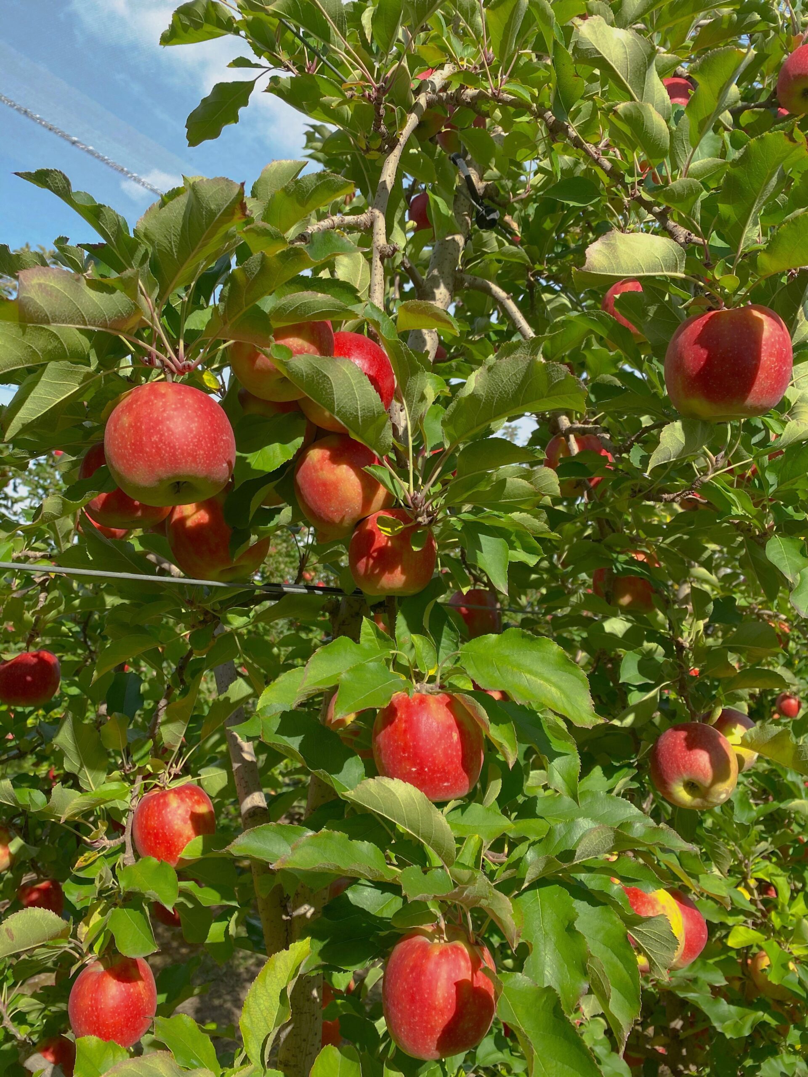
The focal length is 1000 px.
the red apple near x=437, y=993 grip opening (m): 0.073
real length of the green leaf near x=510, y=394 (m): 0.087
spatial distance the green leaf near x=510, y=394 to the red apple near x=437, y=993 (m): 0.382
